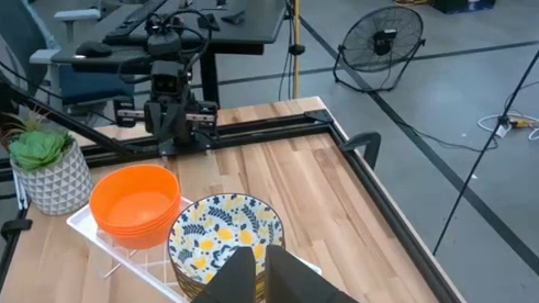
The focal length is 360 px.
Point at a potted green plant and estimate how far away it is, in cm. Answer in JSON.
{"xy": [49, 166], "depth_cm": 67.4}
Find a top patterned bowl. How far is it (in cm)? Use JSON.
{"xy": [227, 223], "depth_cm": 43.1}
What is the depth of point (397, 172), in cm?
207.8
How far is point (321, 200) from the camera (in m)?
0.735
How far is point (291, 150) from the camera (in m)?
0.860
